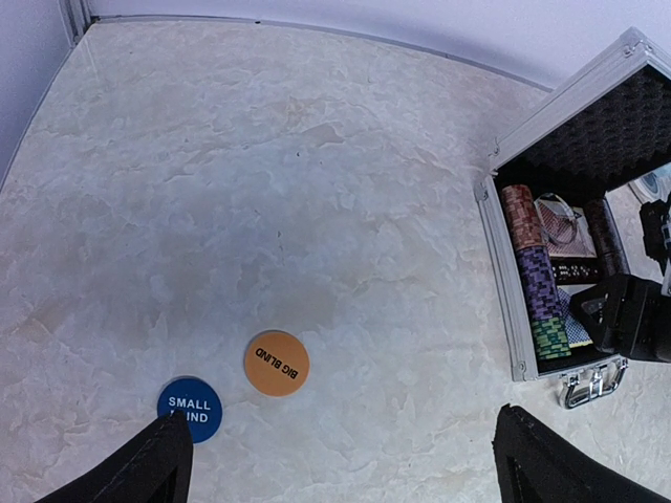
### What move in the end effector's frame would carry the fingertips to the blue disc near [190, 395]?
107 millimetres left; 113 millimetres down; 110 millimetres forward.

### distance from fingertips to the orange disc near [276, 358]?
182 millimetres.

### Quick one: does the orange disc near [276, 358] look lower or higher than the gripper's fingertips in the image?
Higher.

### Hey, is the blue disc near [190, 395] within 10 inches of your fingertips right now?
Yep.

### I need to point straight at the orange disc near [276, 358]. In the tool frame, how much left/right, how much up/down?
46 millimetres left; 102 millimetres down.

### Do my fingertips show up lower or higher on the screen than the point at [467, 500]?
Higher.

